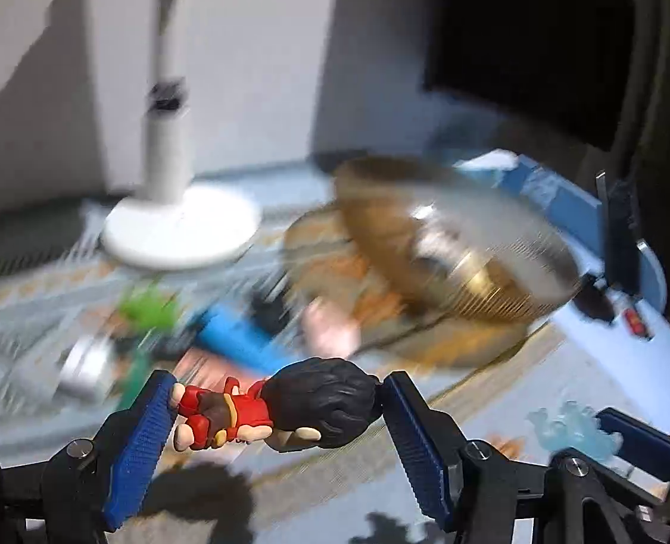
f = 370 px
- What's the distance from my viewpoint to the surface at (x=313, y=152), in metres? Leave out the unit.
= 0.496
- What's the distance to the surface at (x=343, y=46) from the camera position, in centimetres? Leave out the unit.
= 41.9
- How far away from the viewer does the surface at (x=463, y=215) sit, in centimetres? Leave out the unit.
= 45.5
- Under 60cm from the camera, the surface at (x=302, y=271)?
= yes
